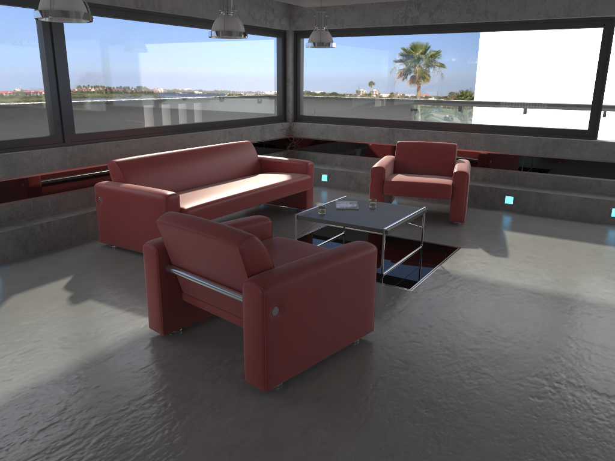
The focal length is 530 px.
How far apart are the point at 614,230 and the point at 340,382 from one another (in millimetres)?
4779

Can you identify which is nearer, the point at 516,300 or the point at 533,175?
the point at 516,300

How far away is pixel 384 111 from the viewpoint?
843 cm

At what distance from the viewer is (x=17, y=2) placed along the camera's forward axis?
5127 millimetres

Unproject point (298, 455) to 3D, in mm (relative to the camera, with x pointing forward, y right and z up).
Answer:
(2488, -43, -1051)

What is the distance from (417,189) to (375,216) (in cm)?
148

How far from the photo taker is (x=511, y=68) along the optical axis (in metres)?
7.30

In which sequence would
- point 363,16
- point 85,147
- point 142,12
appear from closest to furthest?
point 85,147 → point 142,12 → point 363,16

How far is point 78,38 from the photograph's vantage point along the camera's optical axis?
5.78m

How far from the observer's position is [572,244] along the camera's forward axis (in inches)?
226

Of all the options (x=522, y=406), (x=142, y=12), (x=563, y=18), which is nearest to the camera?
(x=522, y=406)

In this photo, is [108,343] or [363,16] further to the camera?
[363,16]

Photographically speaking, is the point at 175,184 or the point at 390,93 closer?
the point at 175,184

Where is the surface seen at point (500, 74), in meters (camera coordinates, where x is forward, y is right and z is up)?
(7.40, 2.68, 2.17)

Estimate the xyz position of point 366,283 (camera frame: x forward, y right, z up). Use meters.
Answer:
(3.41, 0.38, -0.34)

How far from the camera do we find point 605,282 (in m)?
4.67

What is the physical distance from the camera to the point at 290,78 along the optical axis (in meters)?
9.01

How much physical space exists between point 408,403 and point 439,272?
217 cm

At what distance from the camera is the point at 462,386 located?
3.06 meters

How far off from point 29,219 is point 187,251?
2997 millimetres

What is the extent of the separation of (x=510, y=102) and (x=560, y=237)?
2.33 m

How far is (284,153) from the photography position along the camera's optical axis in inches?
363

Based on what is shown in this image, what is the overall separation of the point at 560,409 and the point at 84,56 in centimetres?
565
